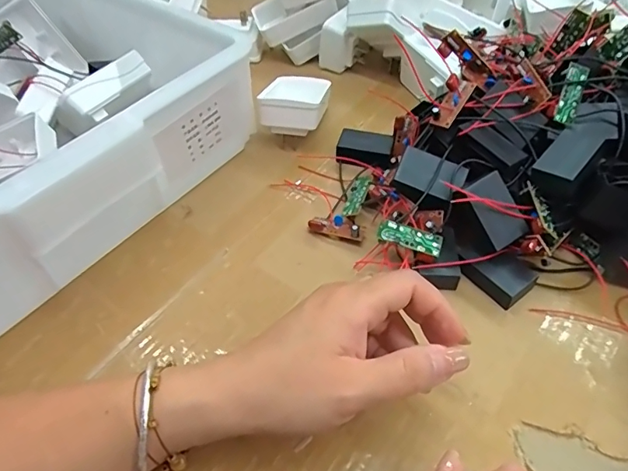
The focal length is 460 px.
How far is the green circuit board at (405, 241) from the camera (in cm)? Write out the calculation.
Edges: (377, 229), (441, 248)
Real span: about 4.6 cm
Apparent span = sqrt((441 - 377)^2 + (248 - 229)^2) = 67 px
Distance = focal length * real span / apparent span = 460 * 4.6 / 67 = 31.6 cm
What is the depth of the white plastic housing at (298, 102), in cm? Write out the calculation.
Edges: (257, 103), (328, 103)
Real span: about 6.6 cm
Apparent span = 328 - 257 = 71 px
Distance = focal length * real span / apparent span = 460 * 6.6 / 71 = 42.8 cm
